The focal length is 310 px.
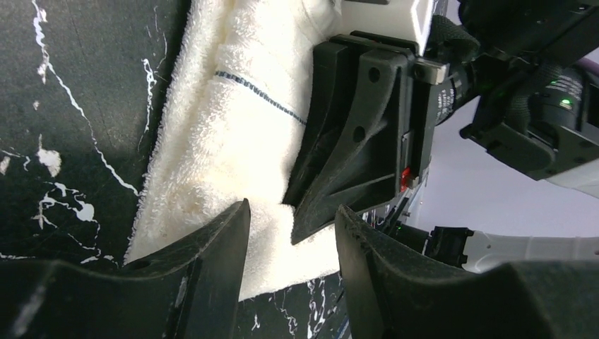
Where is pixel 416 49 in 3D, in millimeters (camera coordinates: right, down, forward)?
(66, -66, 163)

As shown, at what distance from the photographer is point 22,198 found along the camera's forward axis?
92mm

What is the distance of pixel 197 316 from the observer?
0.081 m

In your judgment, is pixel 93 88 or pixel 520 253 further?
pixel 520 253

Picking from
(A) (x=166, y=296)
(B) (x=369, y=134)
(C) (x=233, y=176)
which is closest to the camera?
(A) (x=166, y=296)

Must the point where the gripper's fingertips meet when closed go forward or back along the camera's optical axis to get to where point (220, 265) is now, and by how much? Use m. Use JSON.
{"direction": "back", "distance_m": 0.044}

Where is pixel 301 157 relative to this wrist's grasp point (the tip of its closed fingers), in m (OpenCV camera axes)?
(0.007, -0.028, 0.045)

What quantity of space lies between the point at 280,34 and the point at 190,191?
8.8cm

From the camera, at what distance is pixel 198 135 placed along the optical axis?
13.0 cm

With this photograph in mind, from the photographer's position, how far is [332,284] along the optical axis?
36.2 cm

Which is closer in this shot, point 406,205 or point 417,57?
point 417,57

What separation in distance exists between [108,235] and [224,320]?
0.056m

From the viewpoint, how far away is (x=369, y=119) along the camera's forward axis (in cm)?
16.8

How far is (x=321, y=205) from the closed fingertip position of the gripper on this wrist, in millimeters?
49

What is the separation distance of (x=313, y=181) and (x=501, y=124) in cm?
14.3

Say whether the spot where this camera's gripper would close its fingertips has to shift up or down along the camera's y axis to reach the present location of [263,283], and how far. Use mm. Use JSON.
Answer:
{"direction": "down", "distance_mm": 46}

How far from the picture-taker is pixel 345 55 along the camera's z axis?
0.178 m

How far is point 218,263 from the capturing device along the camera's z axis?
10.3cm

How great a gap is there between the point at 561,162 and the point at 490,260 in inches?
10.44

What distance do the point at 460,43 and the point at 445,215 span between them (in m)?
0.720

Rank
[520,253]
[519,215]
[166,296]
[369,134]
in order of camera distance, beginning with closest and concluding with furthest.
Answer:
[166,296]
[369,134]
[520,253]
[519,215]

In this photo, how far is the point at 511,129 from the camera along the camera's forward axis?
0.698 ft

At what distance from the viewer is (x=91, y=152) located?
10.6cm

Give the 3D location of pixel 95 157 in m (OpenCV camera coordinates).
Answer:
(-0.071, -0.005, 0.108)

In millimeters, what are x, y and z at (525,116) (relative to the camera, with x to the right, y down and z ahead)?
(161, -39, 210)

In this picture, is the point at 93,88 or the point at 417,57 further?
the point at 417,57

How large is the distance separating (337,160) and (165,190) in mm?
97
